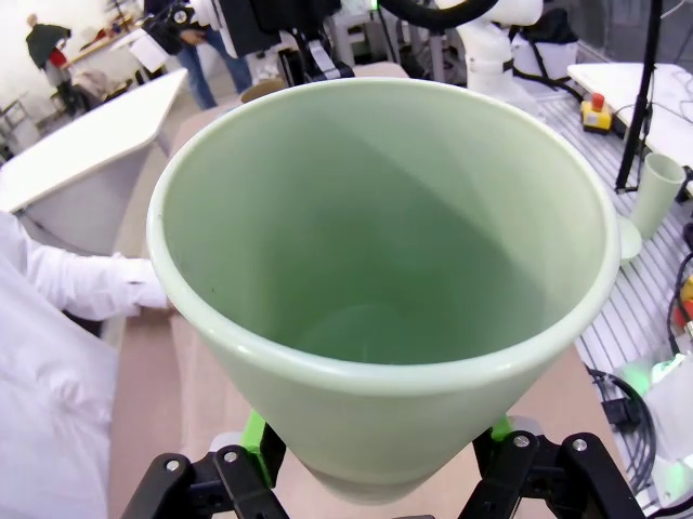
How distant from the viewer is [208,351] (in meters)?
0.47

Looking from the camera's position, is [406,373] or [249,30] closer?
[406,373]

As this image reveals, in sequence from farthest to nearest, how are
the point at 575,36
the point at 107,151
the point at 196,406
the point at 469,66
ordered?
the point at 575,36, the point at 107,151, the point at 469,66, the point at 196,406

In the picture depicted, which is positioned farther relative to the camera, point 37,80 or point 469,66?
point 37,80

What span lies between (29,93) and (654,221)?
6.02 m

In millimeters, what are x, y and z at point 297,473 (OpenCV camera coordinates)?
(-50, 211, 361)

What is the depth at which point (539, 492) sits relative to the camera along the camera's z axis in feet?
0.28

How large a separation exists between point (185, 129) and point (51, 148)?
0.81m

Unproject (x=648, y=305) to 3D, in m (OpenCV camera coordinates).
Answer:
(0.523, 0.069, 0.540)

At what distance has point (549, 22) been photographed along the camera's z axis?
5.675 feet

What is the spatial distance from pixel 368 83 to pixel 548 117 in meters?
1.03

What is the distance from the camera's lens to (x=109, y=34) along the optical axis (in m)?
2.85

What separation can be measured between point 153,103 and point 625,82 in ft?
4.95

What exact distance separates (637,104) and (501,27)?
1.240 ft

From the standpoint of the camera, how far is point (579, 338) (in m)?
0.54

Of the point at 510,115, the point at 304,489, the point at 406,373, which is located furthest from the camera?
the point at 304,489

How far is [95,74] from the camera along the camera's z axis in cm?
267.6

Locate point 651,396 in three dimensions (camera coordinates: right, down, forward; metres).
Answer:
(0.439, 0.188, 0.424)

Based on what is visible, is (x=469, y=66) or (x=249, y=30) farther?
(x=469, y=66)

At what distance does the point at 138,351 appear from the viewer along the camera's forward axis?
50.3cm

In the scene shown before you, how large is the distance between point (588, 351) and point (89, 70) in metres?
3.83

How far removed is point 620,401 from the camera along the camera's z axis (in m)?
0.43

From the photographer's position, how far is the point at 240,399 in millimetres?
426
